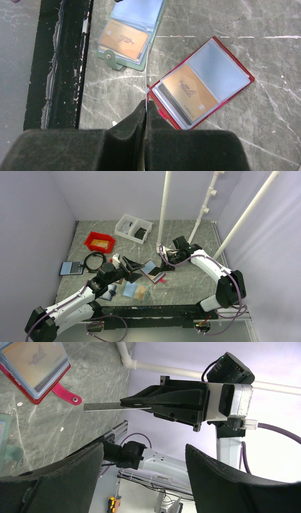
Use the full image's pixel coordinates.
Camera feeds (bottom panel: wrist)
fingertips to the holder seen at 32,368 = 0.195 meters
